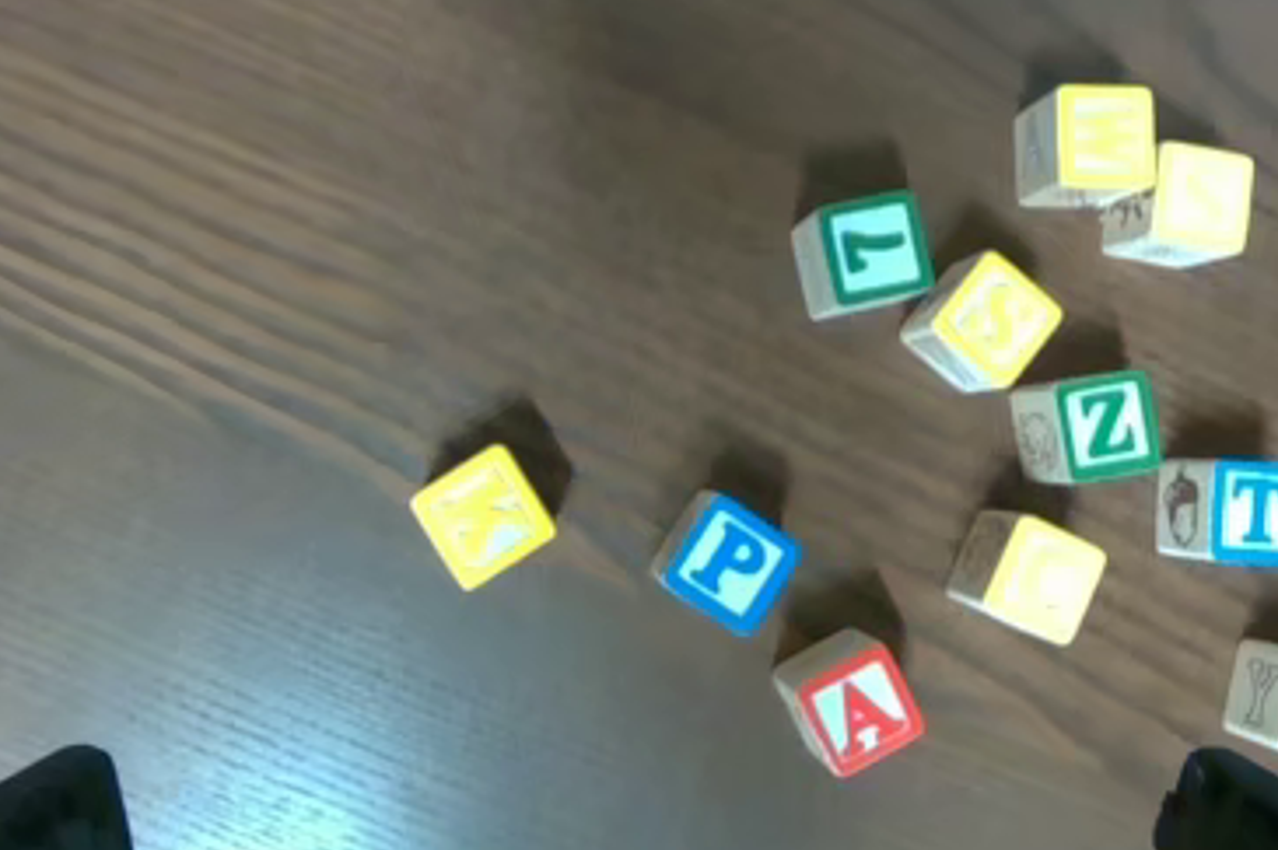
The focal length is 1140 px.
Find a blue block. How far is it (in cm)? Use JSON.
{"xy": [733, 564], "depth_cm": 32.2}
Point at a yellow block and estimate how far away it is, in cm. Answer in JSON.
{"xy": [481, 515], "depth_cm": 31.5}
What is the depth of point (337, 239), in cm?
34.4
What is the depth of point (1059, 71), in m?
0.370
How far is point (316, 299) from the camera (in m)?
0.342
